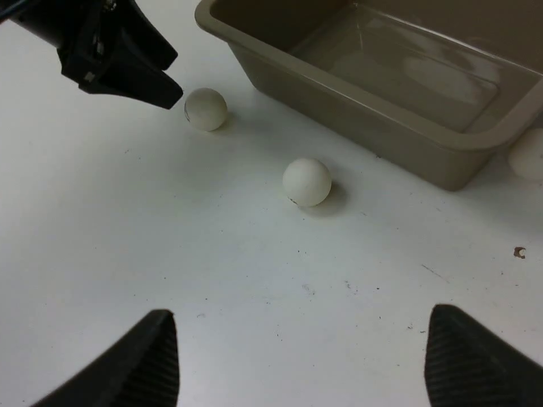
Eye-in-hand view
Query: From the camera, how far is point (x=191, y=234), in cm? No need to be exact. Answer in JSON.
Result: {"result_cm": 43}
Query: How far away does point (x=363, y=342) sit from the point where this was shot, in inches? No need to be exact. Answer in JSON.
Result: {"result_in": 14}
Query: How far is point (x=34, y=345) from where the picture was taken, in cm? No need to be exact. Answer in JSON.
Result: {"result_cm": 39}
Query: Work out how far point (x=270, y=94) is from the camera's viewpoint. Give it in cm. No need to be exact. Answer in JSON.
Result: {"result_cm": 51}
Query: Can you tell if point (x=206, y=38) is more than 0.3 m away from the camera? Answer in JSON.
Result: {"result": true}
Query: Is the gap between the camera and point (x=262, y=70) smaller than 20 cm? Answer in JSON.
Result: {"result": false}
